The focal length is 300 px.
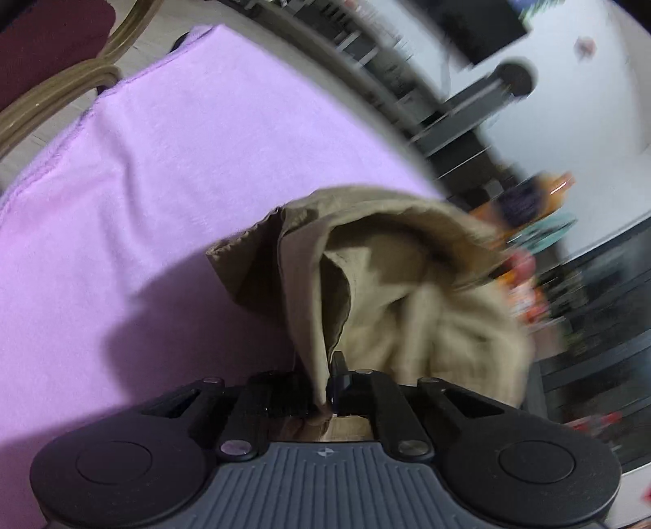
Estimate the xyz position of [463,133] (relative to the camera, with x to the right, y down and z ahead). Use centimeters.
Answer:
(114.3, -129.4, 213.0)

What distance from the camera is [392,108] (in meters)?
2.092

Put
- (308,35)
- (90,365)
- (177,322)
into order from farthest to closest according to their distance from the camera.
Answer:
1. (308,35)
2. (177,322)
3. (90,365)

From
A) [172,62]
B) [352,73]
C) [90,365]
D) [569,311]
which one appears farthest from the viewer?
[569,311]

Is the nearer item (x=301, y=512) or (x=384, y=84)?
(x=301, y=512)

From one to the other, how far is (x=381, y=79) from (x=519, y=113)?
4.180 feet

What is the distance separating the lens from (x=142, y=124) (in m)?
0.188

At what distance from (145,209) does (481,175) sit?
257.0 cm

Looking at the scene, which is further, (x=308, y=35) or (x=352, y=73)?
(x=352, y=73)

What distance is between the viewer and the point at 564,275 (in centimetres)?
250.2

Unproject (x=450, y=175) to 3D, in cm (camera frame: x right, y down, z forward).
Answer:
(100.3, -91.6, 221.3)

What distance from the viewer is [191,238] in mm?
191

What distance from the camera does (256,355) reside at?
0.192m

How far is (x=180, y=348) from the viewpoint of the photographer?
0.157m

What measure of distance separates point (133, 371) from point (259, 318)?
88 mm

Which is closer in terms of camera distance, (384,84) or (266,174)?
(266,174)

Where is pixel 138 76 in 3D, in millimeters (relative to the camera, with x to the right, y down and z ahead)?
(-183, -204, 196)

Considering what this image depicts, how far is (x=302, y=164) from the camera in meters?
0.323

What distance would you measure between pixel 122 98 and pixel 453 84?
100.77 inches

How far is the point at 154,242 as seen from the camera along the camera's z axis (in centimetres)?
16.9

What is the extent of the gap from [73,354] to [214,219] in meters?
0.139

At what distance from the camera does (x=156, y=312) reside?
0.155 m

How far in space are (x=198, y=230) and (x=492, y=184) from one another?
2.538 m
